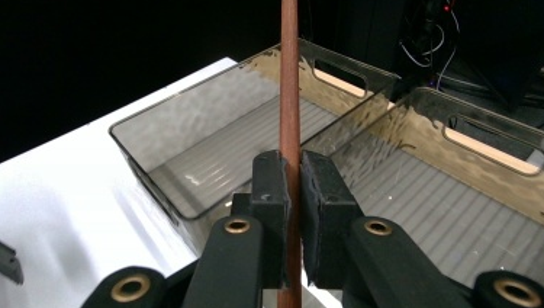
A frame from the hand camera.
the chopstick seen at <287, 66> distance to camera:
126mm
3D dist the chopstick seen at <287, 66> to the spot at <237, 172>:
235mm
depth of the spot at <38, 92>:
750mm
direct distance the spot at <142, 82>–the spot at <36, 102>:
296mm
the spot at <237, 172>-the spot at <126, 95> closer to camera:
The spot at <237, 172>
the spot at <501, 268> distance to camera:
259mm
